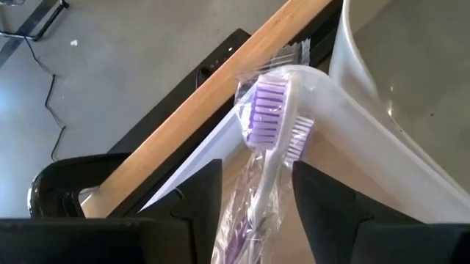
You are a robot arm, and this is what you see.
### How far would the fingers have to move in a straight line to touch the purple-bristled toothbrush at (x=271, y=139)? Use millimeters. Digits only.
26

